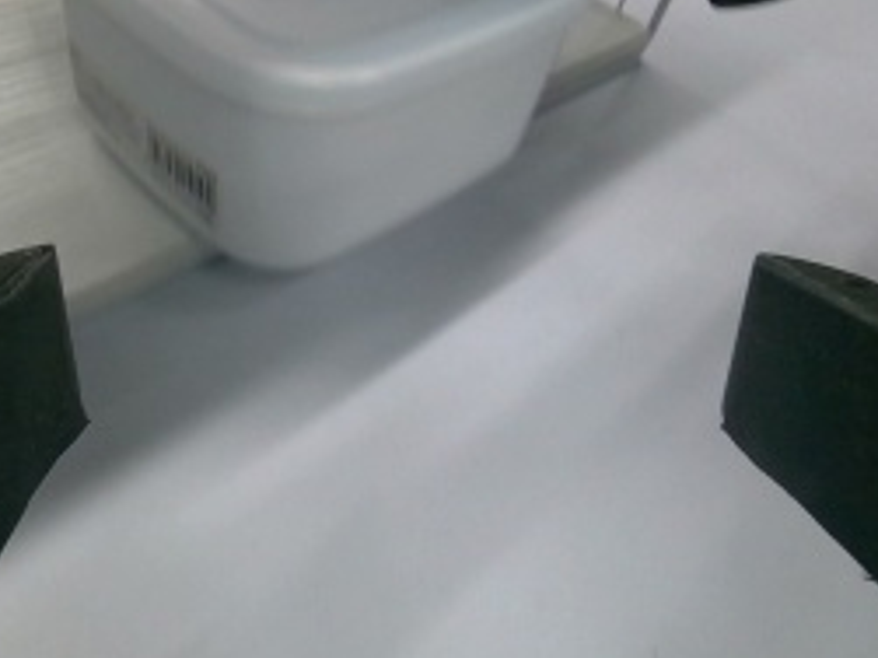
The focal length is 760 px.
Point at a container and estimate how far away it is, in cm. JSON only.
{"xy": [316, 26], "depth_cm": 15.9}
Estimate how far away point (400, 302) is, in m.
0.22
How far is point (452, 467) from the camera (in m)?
0.19
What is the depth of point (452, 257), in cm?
23.8
